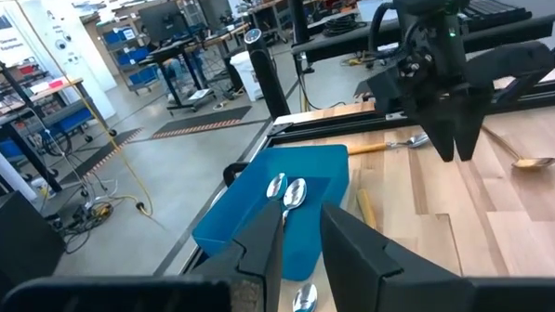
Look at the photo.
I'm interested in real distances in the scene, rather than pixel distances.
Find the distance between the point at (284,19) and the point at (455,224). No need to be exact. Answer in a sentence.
The actual distance between the point at (284,19) and the point at (455,224) is close to 6.1 meters.
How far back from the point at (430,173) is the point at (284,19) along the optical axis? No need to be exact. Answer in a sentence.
Relative to the point at (430,173), the point at (284,19) is further back by 5.3 meters.
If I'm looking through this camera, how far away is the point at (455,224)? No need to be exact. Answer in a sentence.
From where the picture was taken, the point at (455,224) is about 0.4 meters away.
